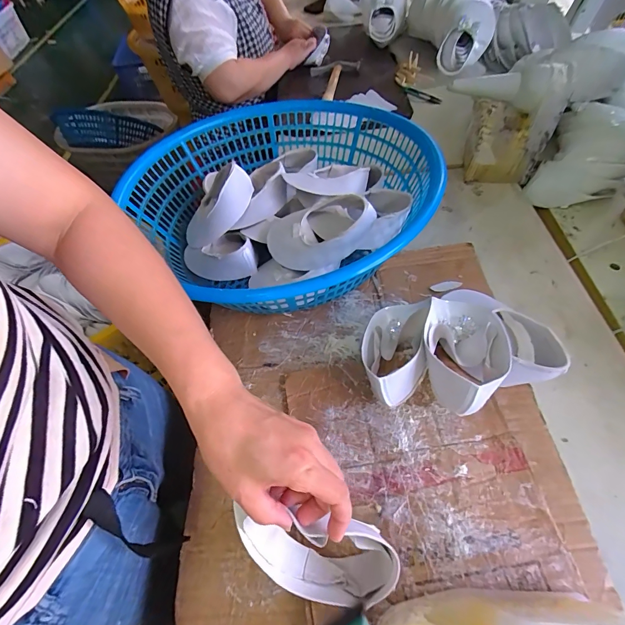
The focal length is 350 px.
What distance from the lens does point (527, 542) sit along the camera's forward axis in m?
0.363

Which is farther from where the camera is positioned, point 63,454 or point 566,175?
point 566,175

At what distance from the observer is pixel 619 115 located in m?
0.677

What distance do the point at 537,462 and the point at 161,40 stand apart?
3.760 ft

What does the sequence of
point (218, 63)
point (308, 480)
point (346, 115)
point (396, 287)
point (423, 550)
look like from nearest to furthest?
point (308, 480)
point (423, 550)
point (396, 287)
point (346, 115)
point (218, 63)

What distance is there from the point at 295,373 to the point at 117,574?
28.2cm

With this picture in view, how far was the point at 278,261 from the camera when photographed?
0.561 metres

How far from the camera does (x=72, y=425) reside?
0.270 m

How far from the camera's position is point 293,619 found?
34.9 cm

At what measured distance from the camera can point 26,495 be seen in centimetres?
23.7

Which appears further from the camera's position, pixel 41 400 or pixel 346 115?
pixel 346 115

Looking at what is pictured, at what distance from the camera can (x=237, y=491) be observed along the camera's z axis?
0.250 meters

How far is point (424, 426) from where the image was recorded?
431 mm

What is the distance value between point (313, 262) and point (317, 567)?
379mm

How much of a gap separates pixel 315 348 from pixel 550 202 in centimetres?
55.8

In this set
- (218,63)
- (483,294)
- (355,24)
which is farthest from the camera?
(355,24)

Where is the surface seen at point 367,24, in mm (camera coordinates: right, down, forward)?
(172, -899, 1102)

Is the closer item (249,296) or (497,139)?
(249,296)

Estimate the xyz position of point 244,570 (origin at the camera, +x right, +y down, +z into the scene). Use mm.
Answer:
(-73, 275, 378)

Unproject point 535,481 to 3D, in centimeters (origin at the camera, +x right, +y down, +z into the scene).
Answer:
(24.8, 18.9, 39.4)

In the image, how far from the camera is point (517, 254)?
0.609 m

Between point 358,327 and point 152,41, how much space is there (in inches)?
60.74

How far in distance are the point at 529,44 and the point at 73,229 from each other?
3.780 ft
